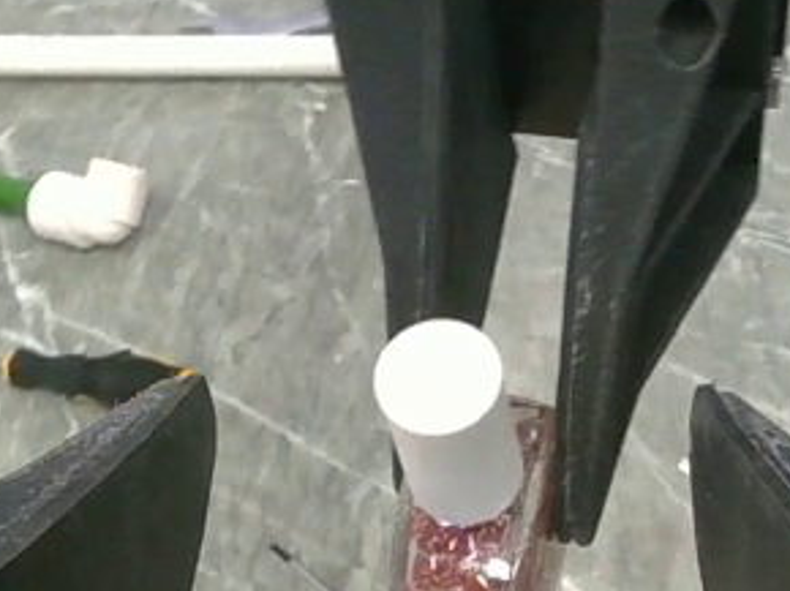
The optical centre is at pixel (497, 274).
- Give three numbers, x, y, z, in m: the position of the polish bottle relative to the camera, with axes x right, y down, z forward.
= [-0.004, 0.039, 0.168]
